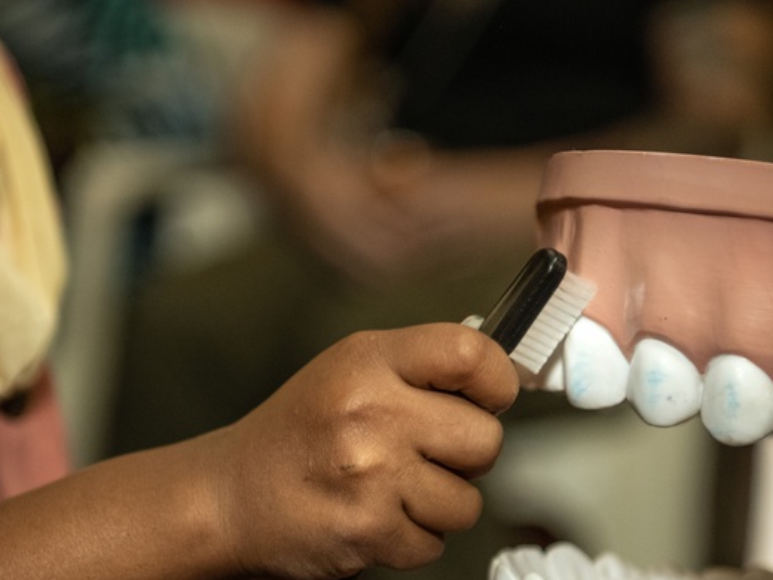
How far do you reckon the spot at column 751, row 204 is from the toothbrush located at column 529, row 350? Use cm. Tell me briefly. Estimated: 8 cm.
What distance is the toothbrush from the camera at? Use cm. Tell me briefly. I'd say 62 cm.
At what distance from the camera does the white toothbrush bristles appear? Use cm. Tell me briefly. The white toothbrush bristles sits about 62 cm away.
Estimate how far the spot at column 356, row 515 lies from the white toothbrush bristles located at column 553, row 323 in the physical scene. Use cm. Tell me briefly. I'd say 9 cm.
Range to the spot at column 552, row 341? Use cm. Tell me briefly. 62 cm from the camera.
How long would a straight line from the spot at column 686, row 307 to the spot at column 552, row 341 be? Use cm. Tell me briefly. 4 cm
Find the distance between the spot at column 686, row 307 and the camera. Use cm. Tell me briefly. 61 cm or so.
distance from camera to the spot at column 356, row 515? Use cm. Tell me briefly. Roughly 59 cm.
